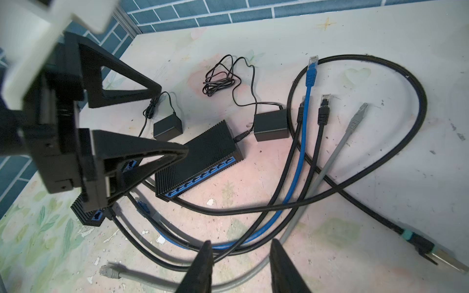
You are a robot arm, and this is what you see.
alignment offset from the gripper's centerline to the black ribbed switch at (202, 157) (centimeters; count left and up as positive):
[+5, -3]
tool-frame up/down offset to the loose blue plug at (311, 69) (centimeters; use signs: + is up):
+8
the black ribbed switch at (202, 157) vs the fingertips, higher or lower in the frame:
higher
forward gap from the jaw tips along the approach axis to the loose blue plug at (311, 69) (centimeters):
21
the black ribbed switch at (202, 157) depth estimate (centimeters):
25
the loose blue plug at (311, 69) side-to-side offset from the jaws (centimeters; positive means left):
-11
